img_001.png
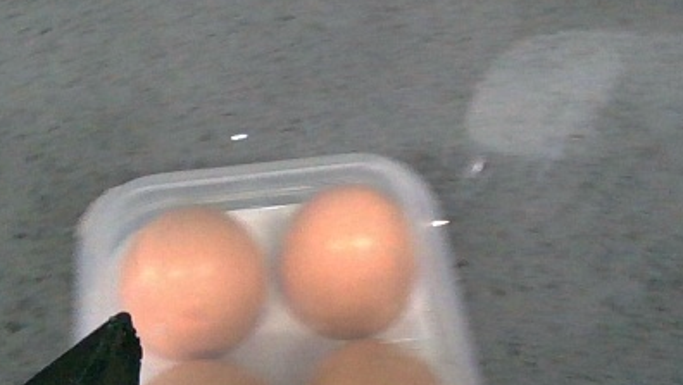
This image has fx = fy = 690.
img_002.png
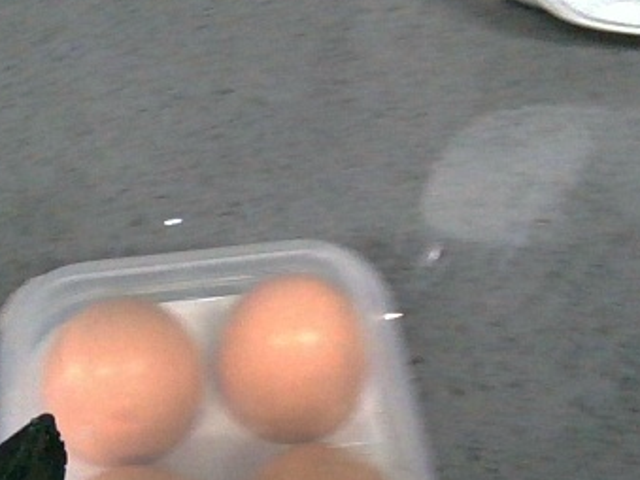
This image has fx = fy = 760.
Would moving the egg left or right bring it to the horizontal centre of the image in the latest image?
Right
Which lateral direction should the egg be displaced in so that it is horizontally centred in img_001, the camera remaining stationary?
Right
